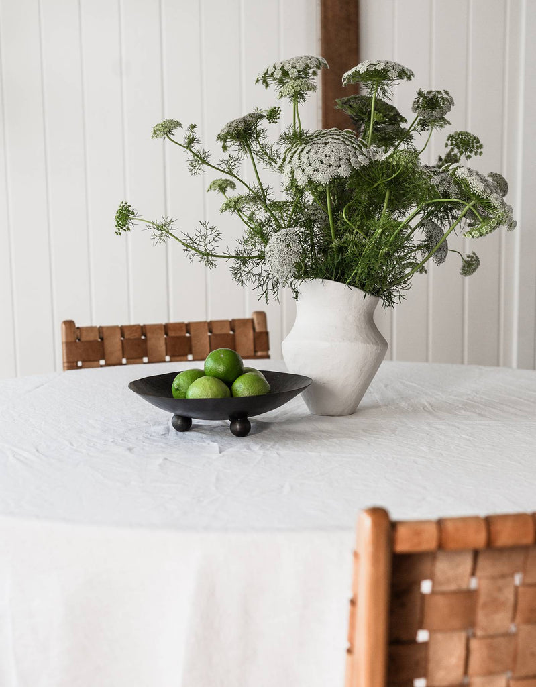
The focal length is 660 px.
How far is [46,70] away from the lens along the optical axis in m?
2.66

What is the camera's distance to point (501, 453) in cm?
97

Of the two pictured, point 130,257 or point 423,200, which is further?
point 130,257

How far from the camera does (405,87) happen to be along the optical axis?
2.76 m

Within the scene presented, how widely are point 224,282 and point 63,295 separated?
67cm

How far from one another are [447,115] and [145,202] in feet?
4.36

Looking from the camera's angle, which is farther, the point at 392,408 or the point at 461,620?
the point at 392,408

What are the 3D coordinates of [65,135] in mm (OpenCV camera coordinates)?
(-821, -844, 2684)

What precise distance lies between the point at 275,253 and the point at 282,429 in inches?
11.8

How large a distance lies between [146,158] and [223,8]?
676 millimetres

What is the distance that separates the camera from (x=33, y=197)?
2697mm

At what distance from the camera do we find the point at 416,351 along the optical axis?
292 cm

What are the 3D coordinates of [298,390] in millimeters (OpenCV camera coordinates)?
(50, 77, 1092)

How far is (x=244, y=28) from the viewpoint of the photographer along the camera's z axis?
270cm

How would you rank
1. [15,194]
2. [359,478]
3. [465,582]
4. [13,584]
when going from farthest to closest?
[15,194], [359,478], [13,584], [465,582]

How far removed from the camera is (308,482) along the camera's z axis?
83cm

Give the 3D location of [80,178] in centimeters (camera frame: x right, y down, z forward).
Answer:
(-77, -67, 271)

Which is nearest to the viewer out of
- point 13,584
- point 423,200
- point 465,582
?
point 465,582

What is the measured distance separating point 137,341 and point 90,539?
1365mm

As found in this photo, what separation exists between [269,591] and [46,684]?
261mm

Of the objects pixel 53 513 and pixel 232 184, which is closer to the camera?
pixel 53 513

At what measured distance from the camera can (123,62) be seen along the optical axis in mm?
2684

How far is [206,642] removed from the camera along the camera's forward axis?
668 millimetres
